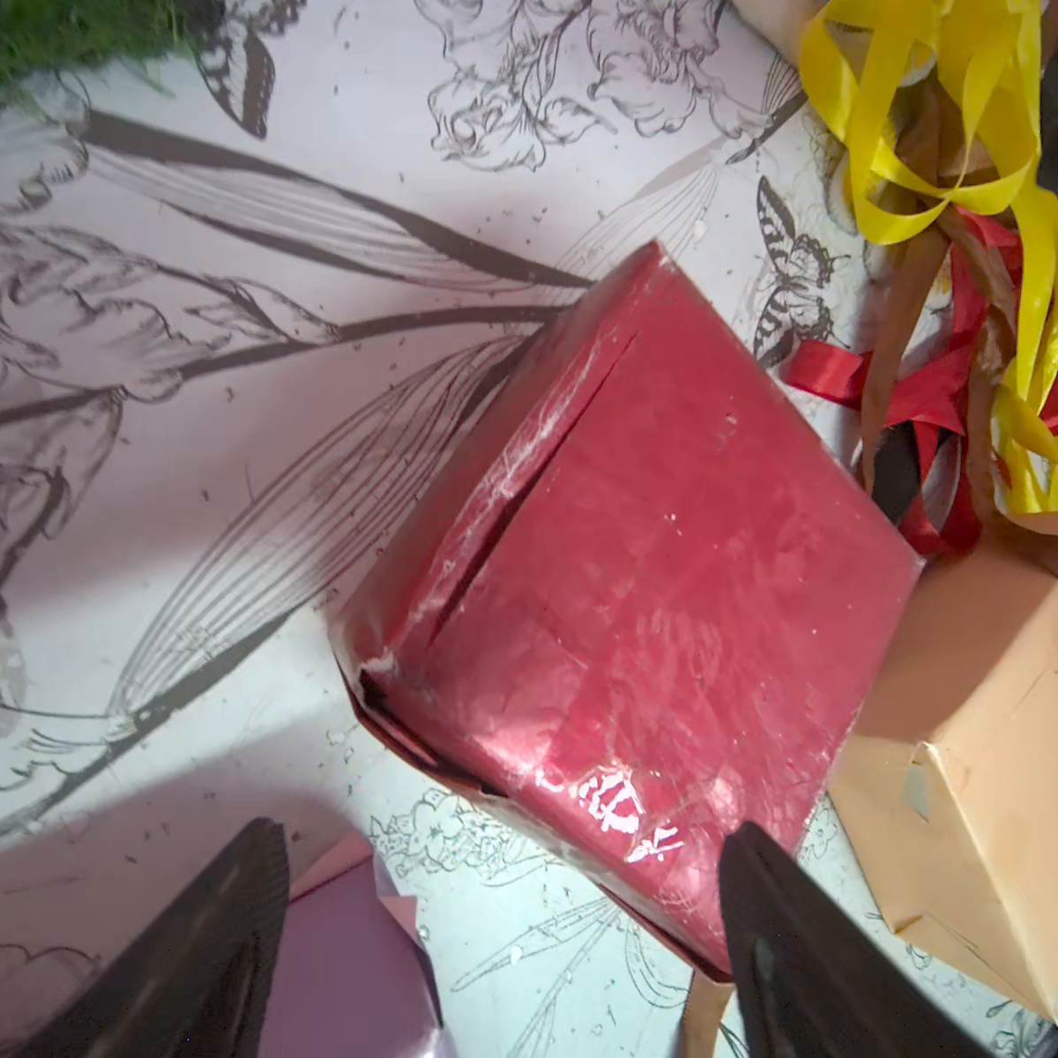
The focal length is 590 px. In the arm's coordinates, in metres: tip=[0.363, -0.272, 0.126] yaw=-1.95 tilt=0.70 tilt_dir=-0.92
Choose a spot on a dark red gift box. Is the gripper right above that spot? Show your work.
Dark red gift box: at (610, 633)
Spot straight below the gripper: (421, 767)
Gap right in the image ≈ 0.042 m
Gap up in the image ≈ 0.030 m
Image right, in the arm's axes = (cos(yaw), sin(yaw)) = (cos(-1.95), sin(-1.95)) = (-0.370, -0.929)
Image up, in the arm's axes = (-sin(yaw), cos(yaw)) = (0.929, -0.370)
Move = gap right · image right + gap up · image up = 0.042 · (-0.370, -0.929) + 0.030 · (0.929, -0.370) = (0.012, -0.050) m
Target = tip + move = (0.363, -0.272) + (0.012, -0.050) = (0.375, -0.322) m
Distance to move = √(0.012² + (-0.050)²) = 0.051 m
Lined up (within 0.02 m)? 0.051 ≥ 0.02, so no
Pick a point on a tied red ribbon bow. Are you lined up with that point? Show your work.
Tied red ribbon bow: at (927, 398)
Spot straight below the gripper: (421, 767)
Gap right in the image ≈ 0.278 m
Gap up in the image ≈ 0.132 m
Image right, in the arm's axes = (cos(yaw), sin(yaw)) = (cos(-1.95), sin(-1.95)) = (-0.370, -0.929)
Image up, in the arm's axes = (-sin(yaw), cos(yaw)) = (0.929, -0.370)
Move = gap right · image right + gap up · image up = 0.278 · (-0.370, -0.929) + 0.132 · (0.929, -0.370) = (0.020, -0.307) m
Target = tip + move = (0.363, -0.272) + (0.020, -0.307) = (0.383, -0.579) m
Distance to move = √(0.020² + (-0.307)²) = 0.308 m
Lined up (within 0.02 m)? 0.308 ≥ 0.02, so no
